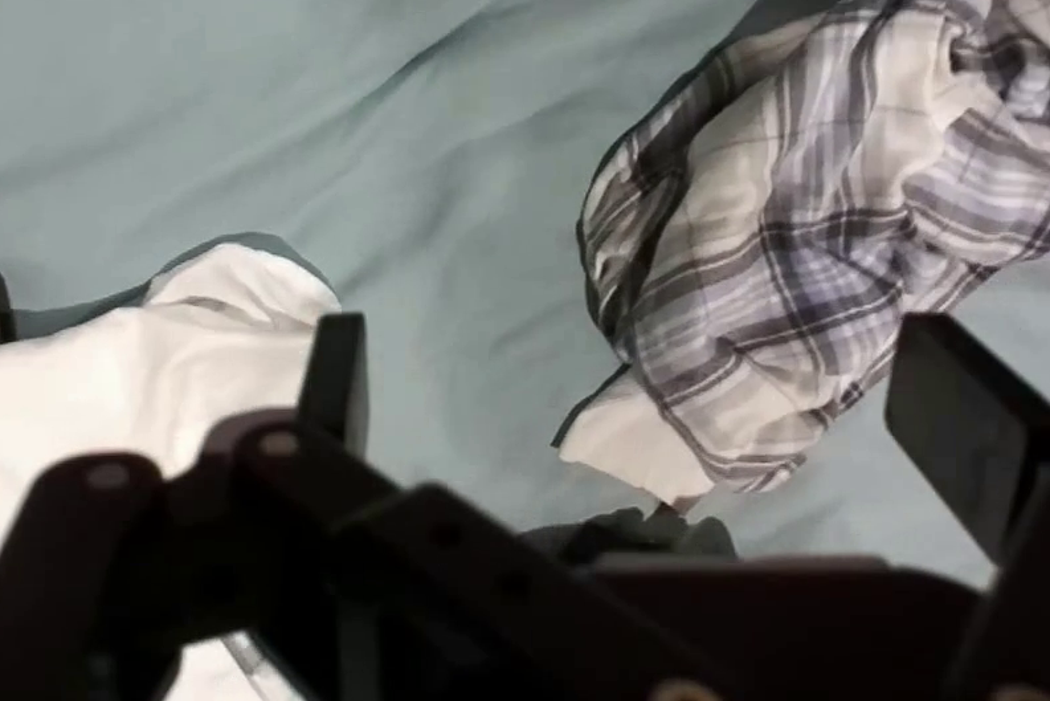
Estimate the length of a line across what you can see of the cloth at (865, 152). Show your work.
Physical span ≈ 17.0 cm
Edges: (791, 25), (954, 304)
Span in pixels = √((954 − 791)² + (304 − 25)²) = 323 px
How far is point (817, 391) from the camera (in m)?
0.469
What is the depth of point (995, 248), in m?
0.489
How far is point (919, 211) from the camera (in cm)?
48.0
